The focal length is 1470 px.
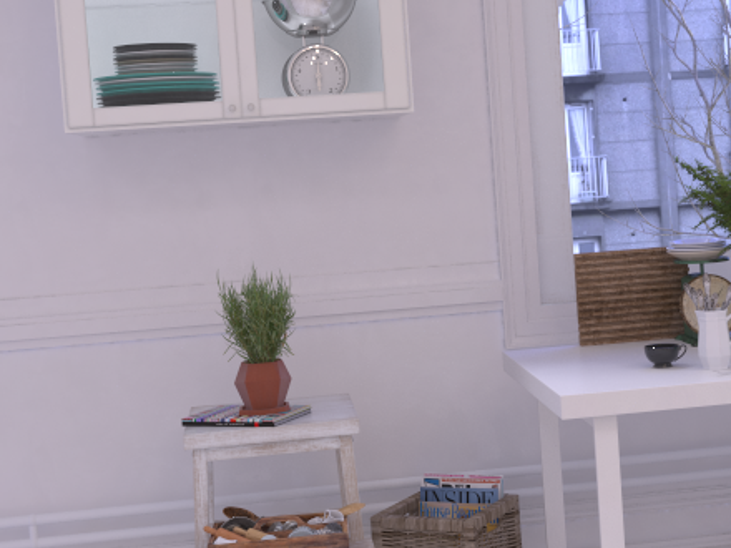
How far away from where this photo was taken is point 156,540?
399cm

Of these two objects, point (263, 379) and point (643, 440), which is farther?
point (643, 440)

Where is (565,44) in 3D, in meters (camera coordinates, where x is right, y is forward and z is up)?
(1.01, 7.33, 1.16)

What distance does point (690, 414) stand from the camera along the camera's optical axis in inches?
160

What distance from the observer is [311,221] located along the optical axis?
3958 millimetres

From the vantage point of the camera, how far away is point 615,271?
372 cm

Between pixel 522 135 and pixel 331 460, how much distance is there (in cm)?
102

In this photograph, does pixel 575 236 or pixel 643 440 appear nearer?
pixel 643 440

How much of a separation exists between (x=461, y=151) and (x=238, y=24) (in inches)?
30.3

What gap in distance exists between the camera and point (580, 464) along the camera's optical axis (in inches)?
157

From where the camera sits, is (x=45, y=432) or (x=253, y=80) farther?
(x=45, y=432)

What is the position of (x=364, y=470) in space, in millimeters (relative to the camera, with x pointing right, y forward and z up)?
(0, 4016, -530)

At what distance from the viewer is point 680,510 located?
4.08 meters

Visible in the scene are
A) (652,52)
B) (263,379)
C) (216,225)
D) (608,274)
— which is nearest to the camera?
(263,379)

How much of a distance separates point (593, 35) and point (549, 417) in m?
4.01

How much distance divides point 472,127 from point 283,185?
0.53 m

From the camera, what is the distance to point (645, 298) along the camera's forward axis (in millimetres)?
3726

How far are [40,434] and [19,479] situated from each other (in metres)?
0.13

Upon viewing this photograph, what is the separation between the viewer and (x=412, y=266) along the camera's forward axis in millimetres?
3986

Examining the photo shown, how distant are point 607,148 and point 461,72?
11.7 ft

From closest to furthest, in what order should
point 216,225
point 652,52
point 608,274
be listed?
point 608,274
point 216,225
point 652,52

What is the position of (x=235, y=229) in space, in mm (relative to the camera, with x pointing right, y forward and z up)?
(-342, 3946, 118)

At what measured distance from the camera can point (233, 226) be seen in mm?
3946
